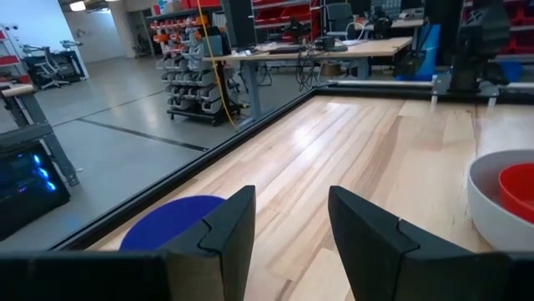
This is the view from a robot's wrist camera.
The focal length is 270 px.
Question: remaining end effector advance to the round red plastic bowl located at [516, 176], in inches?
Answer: 6.9 in.

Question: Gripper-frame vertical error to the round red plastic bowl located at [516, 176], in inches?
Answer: Down by 2.8 in.

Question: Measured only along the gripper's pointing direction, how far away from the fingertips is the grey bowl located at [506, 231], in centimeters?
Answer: 9.8 cm.

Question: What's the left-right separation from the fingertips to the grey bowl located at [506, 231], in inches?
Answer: Right by 7.7 in.

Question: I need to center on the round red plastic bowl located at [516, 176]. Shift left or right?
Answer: Right.

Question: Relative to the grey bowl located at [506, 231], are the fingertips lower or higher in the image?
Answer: Higher.

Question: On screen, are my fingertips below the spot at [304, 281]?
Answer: No.

